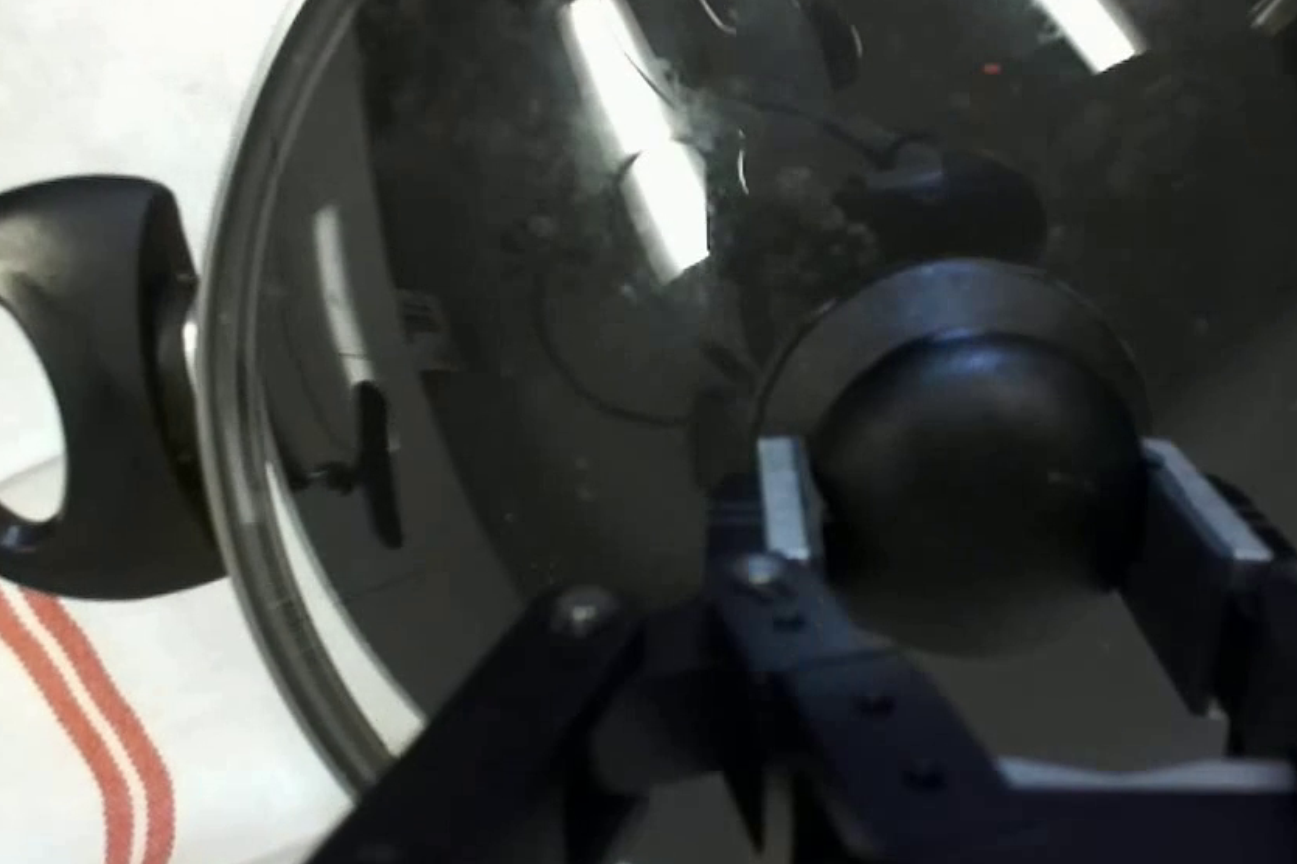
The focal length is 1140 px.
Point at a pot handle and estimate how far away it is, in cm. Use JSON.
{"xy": [69, 250], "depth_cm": 20.2}
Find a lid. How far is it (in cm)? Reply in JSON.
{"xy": [710, 69], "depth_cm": 18.5}
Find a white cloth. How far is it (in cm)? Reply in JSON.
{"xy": [89, 760], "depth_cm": 34.7}
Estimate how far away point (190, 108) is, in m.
0.30
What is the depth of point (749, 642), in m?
0.11
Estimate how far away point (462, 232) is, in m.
0.19
